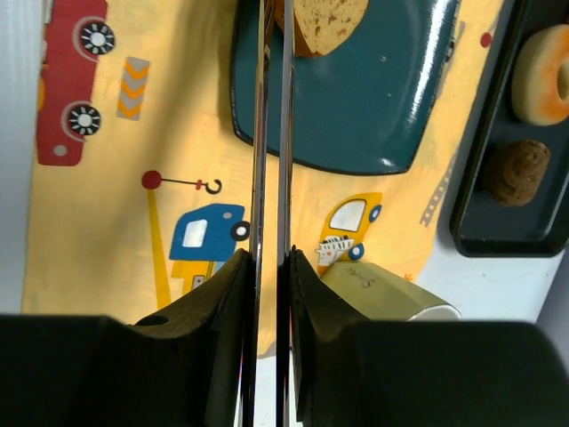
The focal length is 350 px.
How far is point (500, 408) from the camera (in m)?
0.029
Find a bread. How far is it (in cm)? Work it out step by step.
Position in the image: (514, 171)
Edges: (500, 203), (528, 139)
Size in pixels = sqrt((528 - 500)^2 + (203 - 139)^2) = 70 px
Physical size ≈ 6.9 cm
Depth = focal length * physical size / size in pixels = 350 * 6.9 / 70 = 34.5 cm
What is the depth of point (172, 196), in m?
0.253
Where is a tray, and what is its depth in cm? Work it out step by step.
Position in the image: (486, 229)
Edges: (509, 20), (509, 256)
Size in pixels = 256 - 20 = 236 px
Physical size ≈ 26.3 cm
Depth = focal length * physical size / size in pixels = 350 * 26.3 / 236 = 39.0 cm
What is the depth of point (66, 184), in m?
0.223
